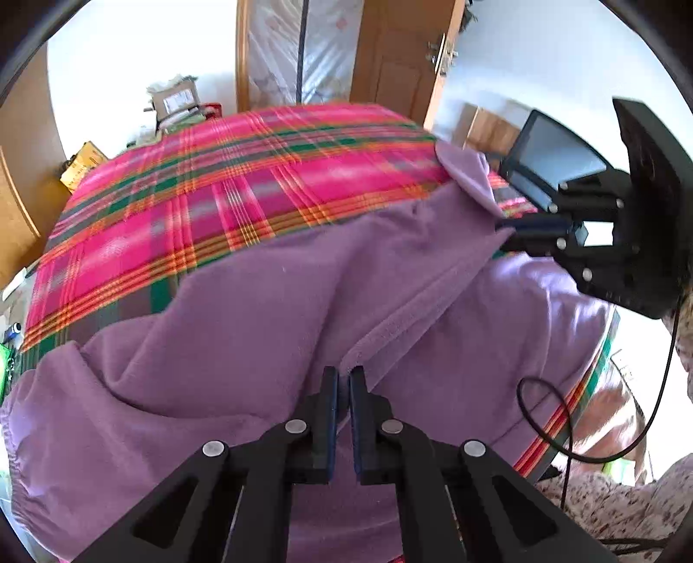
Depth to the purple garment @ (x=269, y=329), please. 14.8 centimetres.
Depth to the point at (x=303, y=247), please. 19.4 centimetres.
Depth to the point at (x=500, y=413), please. 15.8 centimetres.
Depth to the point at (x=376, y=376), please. 14.3 centimetres.
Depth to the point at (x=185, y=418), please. 11.9 centimetres.
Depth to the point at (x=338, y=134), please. 39.7 centimetres.
